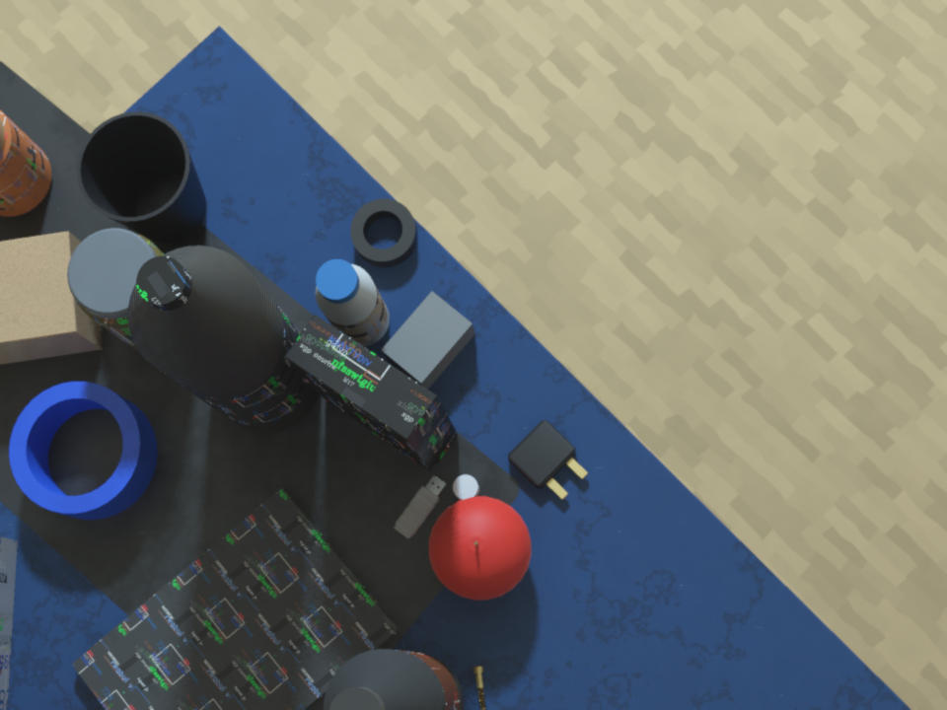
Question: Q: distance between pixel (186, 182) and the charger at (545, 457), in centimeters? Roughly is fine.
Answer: Approximately 34 cm.

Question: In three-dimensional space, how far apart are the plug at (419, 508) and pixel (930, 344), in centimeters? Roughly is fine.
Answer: Approximately 102 cm.

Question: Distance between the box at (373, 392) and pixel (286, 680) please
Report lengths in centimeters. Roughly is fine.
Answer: Approximately 26 cm.

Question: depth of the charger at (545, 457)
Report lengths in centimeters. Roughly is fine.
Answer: Approximately 116 cm.

